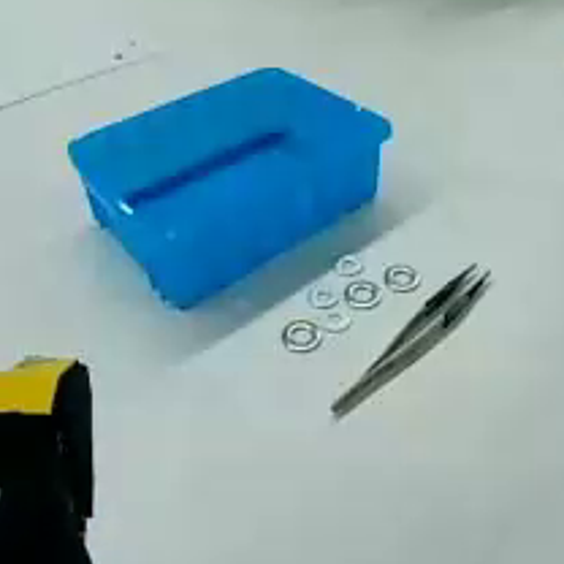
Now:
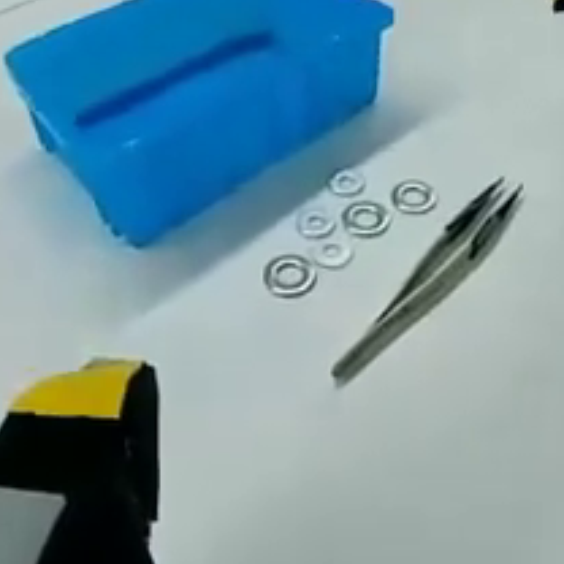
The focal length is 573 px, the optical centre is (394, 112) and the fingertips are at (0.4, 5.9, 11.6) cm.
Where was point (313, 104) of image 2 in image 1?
[322, 200]
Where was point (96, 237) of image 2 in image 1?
[144, 300]
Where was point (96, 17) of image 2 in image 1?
[145, 115]
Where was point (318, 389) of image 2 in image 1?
[319, 424]
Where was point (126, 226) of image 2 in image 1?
[172, 292]
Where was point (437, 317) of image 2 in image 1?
[415, 372]
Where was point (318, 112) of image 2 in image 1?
[326, 206]
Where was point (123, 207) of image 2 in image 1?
[170, 277]
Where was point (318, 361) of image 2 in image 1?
[320, 401]
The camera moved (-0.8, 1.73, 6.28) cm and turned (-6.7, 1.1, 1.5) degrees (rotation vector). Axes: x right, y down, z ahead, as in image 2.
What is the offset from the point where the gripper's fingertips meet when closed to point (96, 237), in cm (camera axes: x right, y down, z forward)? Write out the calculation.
In image 1: (144, 300)
Lens distortion: too large to triangulate
Depth ≈ 21.8 cm
Right of the camera ≈ -12.8 cm
Down from the camera ≈ 5.4 cm
From the fingertips = (right, down, depth) - fingertips = (-12.8, 5.4, 21.8) - (0.4, 5.9, 11.6) = (-13.2, -0.5, 10.2) cm
Between the fingers? no
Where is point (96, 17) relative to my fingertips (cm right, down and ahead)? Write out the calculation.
In image 1: (145, 115)
Lens distortion: too large to triangulate
Depth ≈ 27.2 cm
Right of the camera ≈ -15.8 cm
Down from the camera ≈ -5.0 cm
From the fingertips = (right, down, depth) - fingertips = (-15.8, -5.0, 27.2) - (0.4, 5.9, 11.6) = (-16.2, -10.9, 15.6) cm
Between the fingers? no
